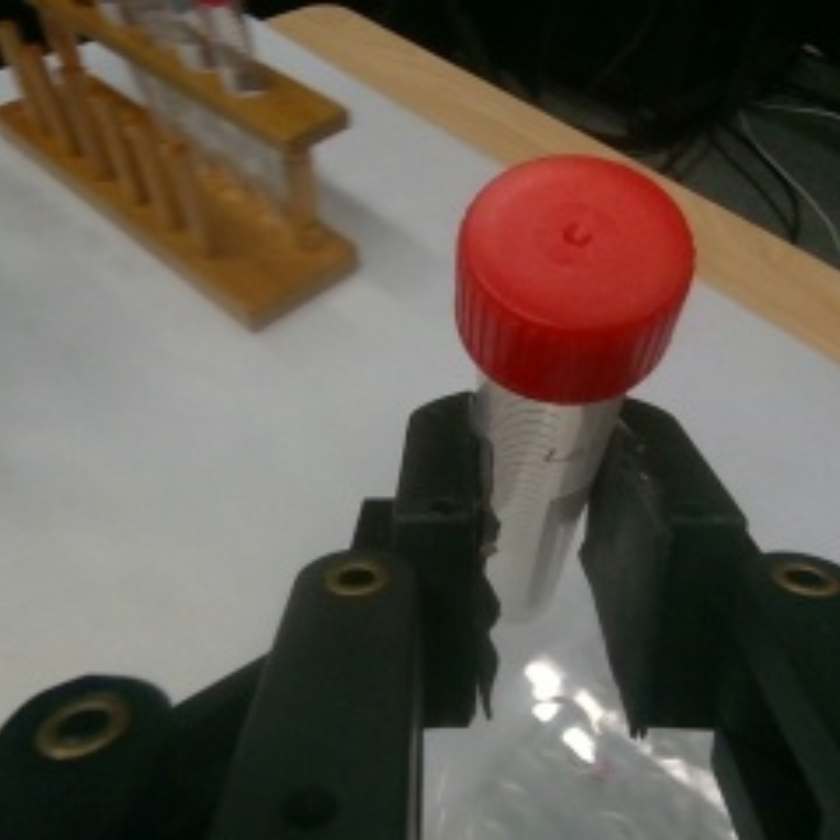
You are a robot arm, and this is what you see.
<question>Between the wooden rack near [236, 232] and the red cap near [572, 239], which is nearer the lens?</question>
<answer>the red cap</answer>
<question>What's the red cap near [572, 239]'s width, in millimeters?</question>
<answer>about 18 mm</answer>
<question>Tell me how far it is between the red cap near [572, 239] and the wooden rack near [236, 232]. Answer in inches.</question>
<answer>about 13.5 in</answer>
